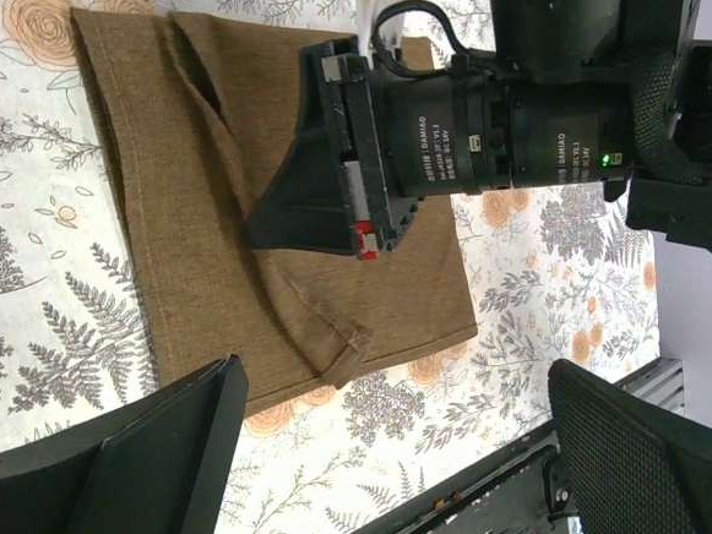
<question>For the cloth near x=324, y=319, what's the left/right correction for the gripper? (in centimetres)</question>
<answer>5.2 centimetres to the left</answer>
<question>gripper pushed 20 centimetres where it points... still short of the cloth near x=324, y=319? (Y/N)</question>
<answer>N</answer>
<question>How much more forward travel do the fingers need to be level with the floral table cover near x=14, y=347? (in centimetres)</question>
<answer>6.0 centimetres</answer>
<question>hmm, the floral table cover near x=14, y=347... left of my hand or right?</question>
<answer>left</answer>
